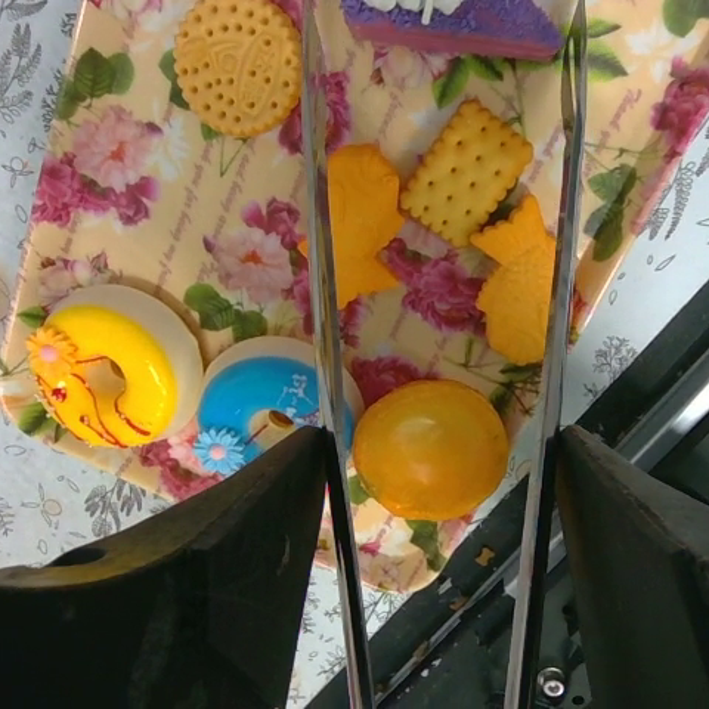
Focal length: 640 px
(1) fingers to the purple cake near [491, 28] how far
Solution: The gap is 140 millimetres.
(2) What's the remaining forward stroke to the blue donut near [260, 383]?
Solution: Approximately 69 millimetres.
(3) Distance-wise, which is closer to the fingertips: the orange ball near [430, 449] or the yellow donut near [112, 347]?
Solution: The orange ball sits closer.
(4) Determine whether the gripper is lined up with the flowered tray near [164, 200] to a tolerance of 48 millimetres. Return a boolean.
Solution: False
(5) Is the blue donut near [260, 383] sitting left or right of the fingertips?
Solution: Looks like left.
